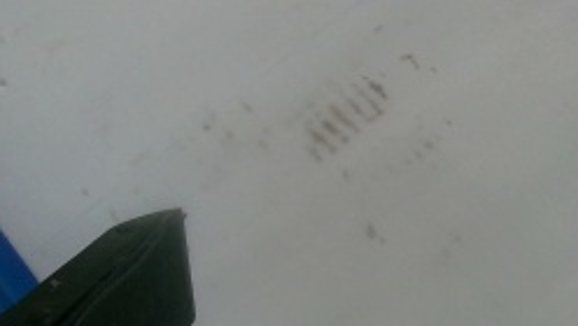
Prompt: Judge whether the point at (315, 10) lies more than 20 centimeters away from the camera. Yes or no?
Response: yes

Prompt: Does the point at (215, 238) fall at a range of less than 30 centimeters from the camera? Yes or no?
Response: no

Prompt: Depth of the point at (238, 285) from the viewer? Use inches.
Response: 13.6 inches

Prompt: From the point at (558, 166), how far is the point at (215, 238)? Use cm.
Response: 24.8 centimeters

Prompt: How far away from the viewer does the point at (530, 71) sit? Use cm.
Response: 35.9 centimeters

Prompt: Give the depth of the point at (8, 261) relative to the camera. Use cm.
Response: 34.4 centimeters

